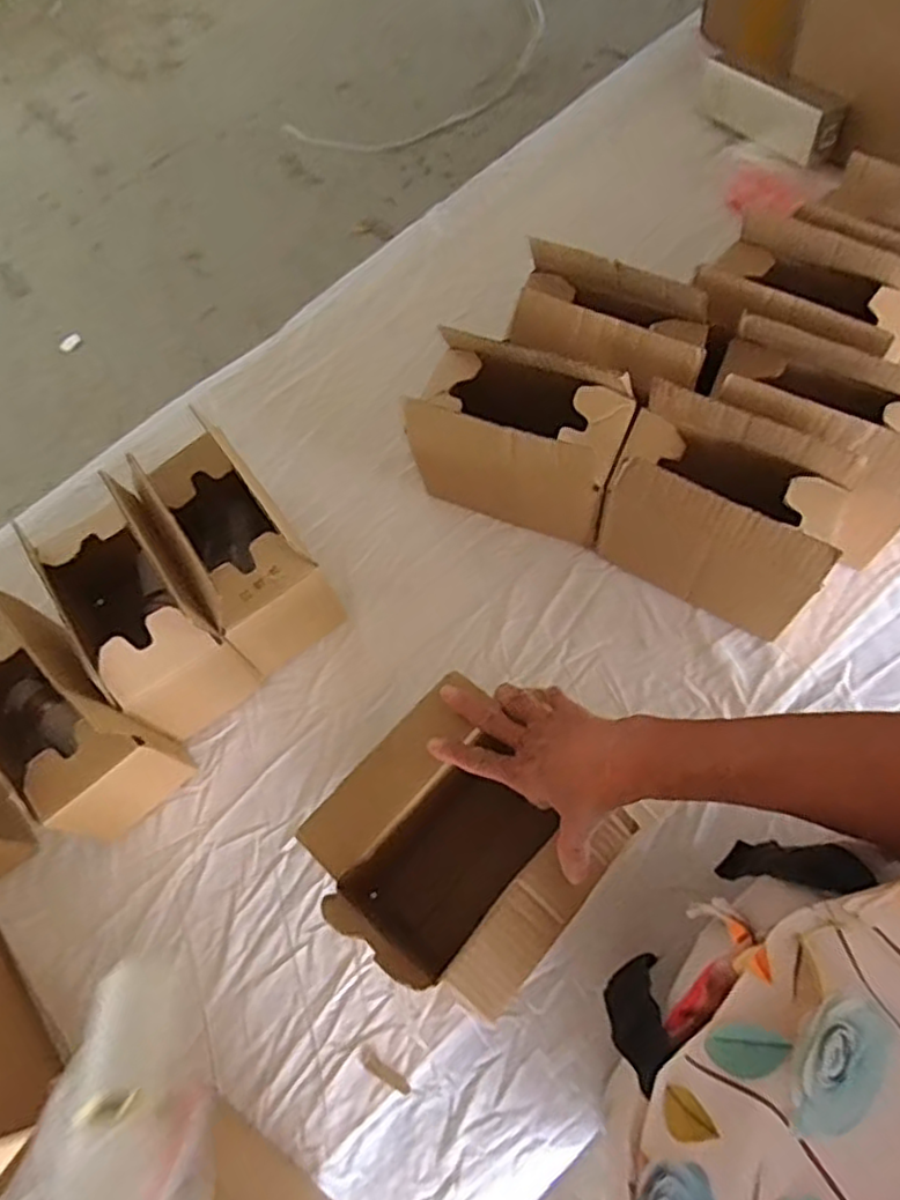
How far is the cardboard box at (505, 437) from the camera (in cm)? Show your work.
Edges: (404, 402), (613, 466)
True size ≈ 20.2 cm
Size in the image = √((613 - 404)² + (466 - 402)²) = 219 px
Focal length ≈ 750 px
Depth = focal length × true size / size in the image = 750 × 20.2 / 219 = 69.2 cm
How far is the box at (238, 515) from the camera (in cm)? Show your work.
Edges: (129, 455), (276, 673)
True size ≈ 23.3 cm
Size in the image = √((276 - 129)² + (673 - 455)²) = 263 px
Depth = focal length × true size / size in the image = 750 × 23.3 / 263 = 66.4 cm
